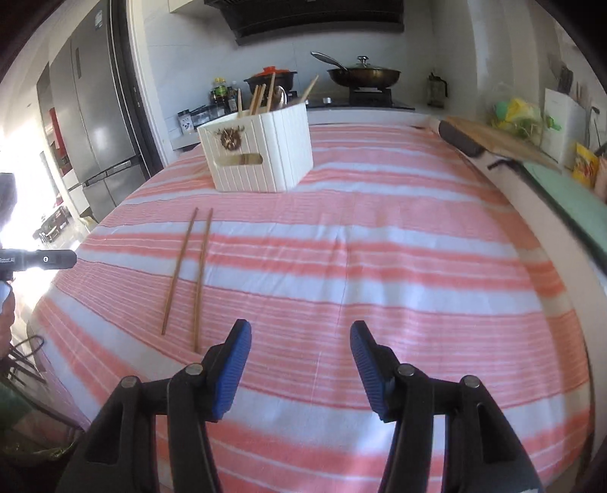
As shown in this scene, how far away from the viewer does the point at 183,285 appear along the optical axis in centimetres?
22.4

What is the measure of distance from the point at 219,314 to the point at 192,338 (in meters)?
0.032

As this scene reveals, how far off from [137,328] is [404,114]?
85.3 centimetres

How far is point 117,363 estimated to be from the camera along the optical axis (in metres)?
0.156

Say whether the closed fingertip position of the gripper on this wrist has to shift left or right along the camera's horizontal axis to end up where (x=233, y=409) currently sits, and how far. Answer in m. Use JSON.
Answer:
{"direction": "left", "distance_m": 0.045}

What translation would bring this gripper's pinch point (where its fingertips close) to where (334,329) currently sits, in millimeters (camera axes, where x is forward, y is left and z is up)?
(40, -25, -14)

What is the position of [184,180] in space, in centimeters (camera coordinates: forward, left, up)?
(46.5, 26.3, 18.8)

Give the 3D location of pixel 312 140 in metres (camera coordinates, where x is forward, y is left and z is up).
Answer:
(0.542, -0.033, 0.313)

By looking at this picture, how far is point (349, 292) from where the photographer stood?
193mm

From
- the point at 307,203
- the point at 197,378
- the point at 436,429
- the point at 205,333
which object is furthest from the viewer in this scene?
the point at 307,203

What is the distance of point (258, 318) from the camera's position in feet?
0.609

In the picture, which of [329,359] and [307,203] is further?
[307,203]

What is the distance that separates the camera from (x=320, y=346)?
161mm

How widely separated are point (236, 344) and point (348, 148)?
0.484 metres

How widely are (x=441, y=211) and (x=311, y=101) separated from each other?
2.686 ft

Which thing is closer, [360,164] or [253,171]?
[253,171]

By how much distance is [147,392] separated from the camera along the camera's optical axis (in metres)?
0.063

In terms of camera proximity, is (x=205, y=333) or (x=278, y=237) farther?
(x=278, y=237)

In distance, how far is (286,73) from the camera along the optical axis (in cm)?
78.2

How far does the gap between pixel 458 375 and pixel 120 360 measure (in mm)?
286

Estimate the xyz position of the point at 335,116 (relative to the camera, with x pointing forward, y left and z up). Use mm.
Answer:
(659, -121, 482)

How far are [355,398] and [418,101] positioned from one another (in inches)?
54.83

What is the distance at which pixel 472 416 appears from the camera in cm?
4.5

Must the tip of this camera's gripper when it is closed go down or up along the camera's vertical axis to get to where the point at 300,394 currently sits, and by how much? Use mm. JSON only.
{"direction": "down", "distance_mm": 50}

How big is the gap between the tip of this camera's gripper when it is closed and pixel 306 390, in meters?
0.048

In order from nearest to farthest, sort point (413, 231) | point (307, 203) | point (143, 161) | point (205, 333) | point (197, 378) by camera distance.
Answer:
point (197, 378)
point (205, 333)
point (413, 231)
point (307, 203)
point (143, 161)

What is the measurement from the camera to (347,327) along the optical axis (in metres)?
0.168
